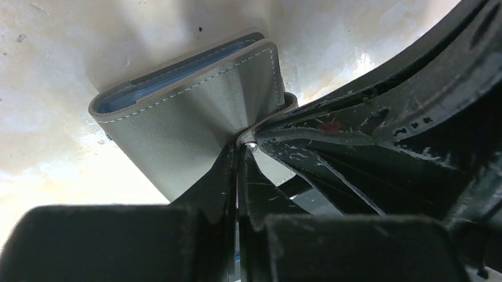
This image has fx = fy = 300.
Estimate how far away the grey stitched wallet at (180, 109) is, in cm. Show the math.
True size ≈ 7.5 cm
Endpoints: (127, 154), (264, 39)
Apparent size = √((264 - 127)² + (154 - 39)²) = 179 px
Depth = focal length · true size / apparent size = 300 · 7.5 / 179 = 12.6 cm
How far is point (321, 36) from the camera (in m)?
0.140
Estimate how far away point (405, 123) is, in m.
0.061
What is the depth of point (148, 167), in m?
0.137
